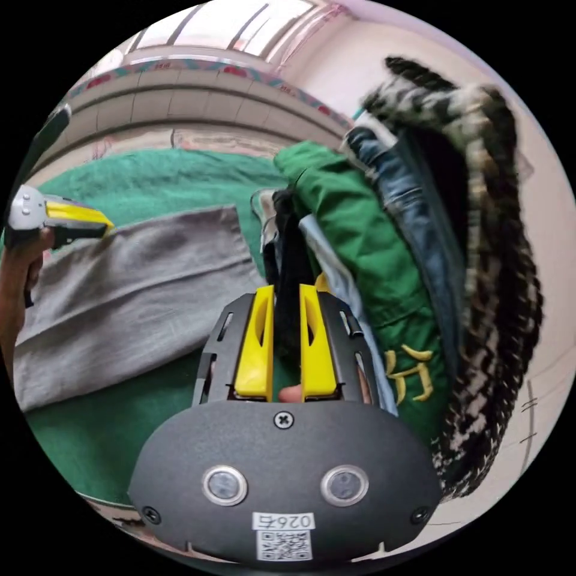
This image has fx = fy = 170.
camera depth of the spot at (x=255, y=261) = 15.7 inches
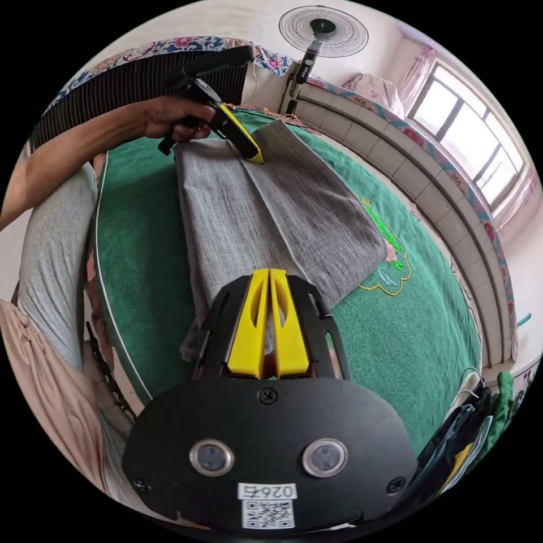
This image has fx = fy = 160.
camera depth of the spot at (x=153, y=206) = 10.5 inches
